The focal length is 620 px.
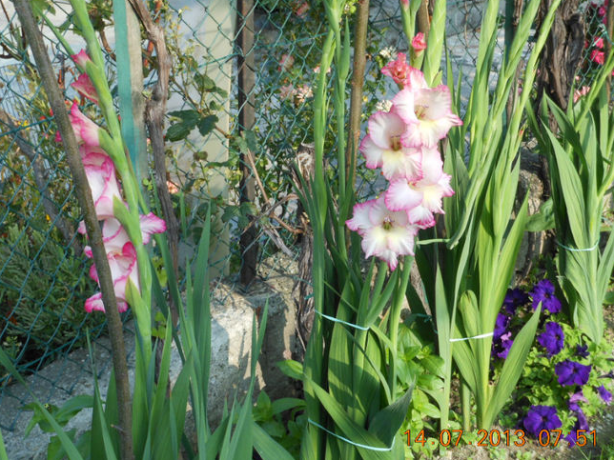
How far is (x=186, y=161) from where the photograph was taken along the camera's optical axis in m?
2.06

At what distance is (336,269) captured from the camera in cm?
151

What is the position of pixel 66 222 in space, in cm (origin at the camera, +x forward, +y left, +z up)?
(216, 85, 3)

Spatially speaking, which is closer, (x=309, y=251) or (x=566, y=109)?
(x=309, y=251)

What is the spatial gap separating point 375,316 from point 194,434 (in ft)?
2.91

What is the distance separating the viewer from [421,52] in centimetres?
123

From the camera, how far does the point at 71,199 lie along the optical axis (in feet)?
7.62

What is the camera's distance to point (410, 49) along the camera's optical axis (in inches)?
49.1

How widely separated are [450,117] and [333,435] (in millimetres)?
852

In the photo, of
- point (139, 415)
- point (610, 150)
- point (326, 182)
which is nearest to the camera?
point (139, 415)

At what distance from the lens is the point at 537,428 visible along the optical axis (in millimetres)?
2049

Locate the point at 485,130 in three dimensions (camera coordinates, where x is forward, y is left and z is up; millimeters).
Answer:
(1551, -448, 251)

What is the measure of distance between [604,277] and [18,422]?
2082 mm

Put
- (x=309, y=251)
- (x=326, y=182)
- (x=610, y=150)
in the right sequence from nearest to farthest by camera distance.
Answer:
(x=326, y=182)
(x=309, y=251)
(x=610, y=150)

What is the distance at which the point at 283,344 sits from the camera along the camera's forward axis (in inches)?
86.9

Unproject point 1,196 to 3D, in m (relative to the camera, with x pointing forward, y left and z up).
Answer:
(2.15, 1.08, 0.12)

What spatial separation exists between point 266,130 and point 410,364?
1.23m

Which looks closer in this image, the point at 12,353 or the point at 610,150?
the point at 12,353

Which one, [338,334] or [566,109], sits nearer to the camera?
[338,334]

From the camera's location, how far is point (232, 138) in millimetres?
1987

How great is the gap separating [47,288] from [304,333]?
922 millimetres

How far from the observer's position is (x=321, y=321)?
1510mm

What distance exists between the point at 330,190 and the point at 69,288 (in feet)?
3.45
